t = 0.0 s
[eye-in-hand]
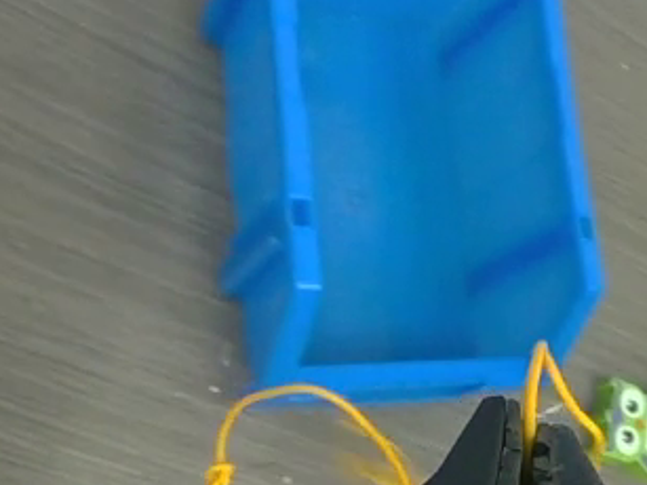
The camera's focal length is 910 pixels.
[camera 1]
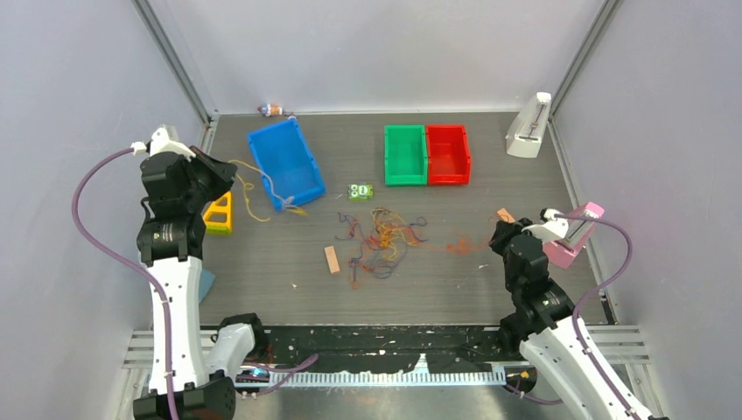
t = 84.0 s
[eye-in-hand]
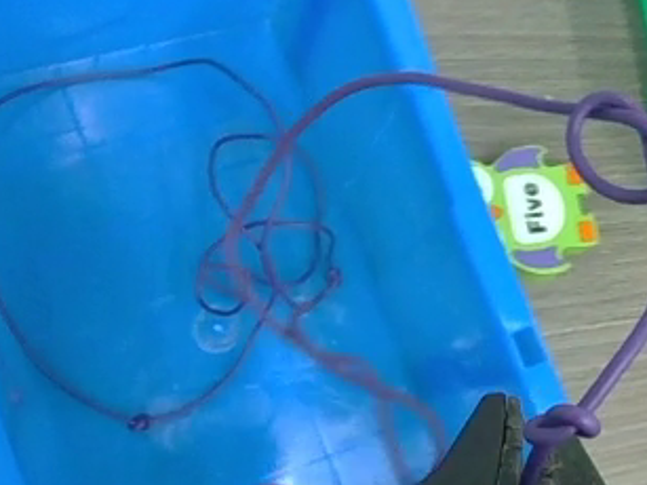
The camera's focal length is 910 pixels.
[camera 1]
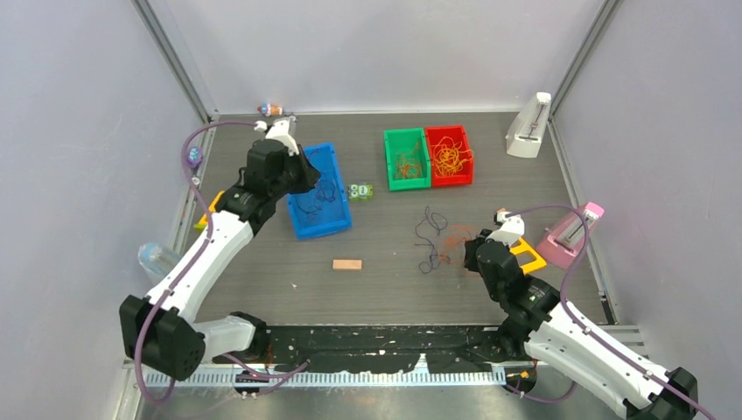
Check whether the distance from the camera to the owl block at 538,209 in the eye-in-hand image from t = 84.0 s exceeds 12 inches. yes
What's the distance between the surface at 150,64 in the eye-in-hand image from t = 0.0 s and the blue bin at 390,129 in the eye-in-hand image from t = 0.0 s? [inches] 5.0
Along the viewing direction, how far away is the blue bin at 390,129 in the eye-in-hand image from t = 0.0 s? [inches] 20.8
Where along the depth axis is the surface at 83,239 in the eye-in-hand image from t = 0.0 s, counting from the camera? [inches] 18.0
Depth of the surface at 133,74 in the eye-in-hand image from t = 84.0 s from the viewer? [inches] 14.7
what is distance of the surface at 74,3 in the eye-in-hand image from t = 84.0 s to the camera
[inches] 13.0
